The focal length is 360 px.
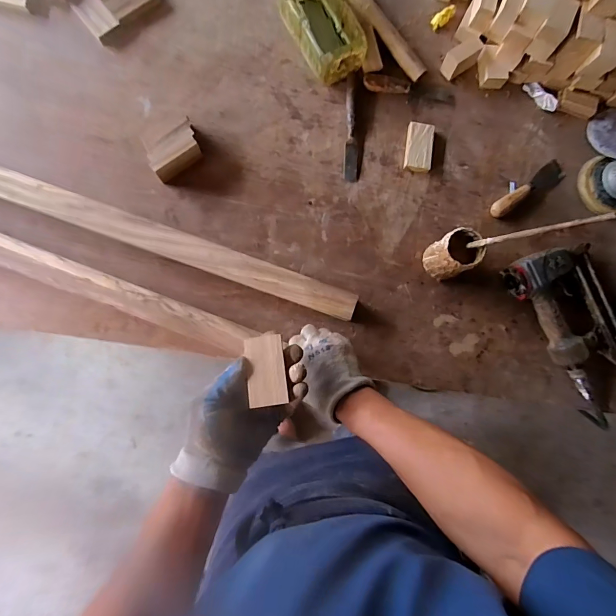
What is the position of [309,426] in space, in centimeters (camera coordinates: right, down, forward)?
(0.6, 41.7, 127.0)

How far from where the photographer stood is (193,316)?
21.99 inches

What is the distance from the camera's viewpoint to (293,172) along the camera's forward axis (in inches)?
24.92

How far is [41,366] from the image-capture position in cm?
124.5

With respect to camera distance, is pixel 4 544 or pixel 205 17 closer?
pixel 205 17

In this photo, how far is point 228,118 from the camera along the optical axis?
2.080 ft

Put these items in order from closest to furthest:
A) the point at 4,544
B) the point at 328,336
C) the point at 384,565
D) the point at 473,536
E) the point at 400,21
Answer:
1. the point at 384,565
2. the point at 473,536
3. the point at 328,336
4. the point at 400,21
5. the point at 4,544

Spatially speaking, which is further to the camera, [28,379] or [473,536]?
[28,379]

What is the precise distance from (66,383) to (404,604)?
4.462 ft

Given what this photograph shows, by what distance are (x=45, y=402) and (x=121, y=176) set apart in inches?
40.40

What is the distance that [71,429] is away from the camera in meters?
1.271

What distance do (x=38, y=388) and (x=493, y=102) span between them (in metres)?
1.524

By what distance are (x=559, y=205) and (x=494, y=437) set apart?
106.5 centimetres

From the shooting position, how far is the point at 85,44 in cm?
61.9

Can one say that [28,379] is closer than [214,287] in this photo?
No

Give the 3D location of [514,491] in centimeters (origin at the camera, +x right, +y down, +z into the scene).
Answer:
(18.8, 16.7, 32.3)

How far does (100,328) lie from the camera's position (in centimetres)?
58.3

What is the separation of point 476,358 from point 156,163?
0.618m

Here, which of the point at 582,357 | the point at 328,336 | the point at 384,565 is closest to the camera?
the point at 384,565

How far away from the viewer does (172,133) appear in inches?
22.79

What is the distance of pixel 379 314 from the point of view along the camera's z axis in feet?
2.034

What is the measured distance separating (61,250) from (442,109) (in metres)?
0.700

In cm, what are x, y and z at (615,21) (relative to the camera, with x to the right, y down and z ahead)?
(48.8, -45.4, 56.7)
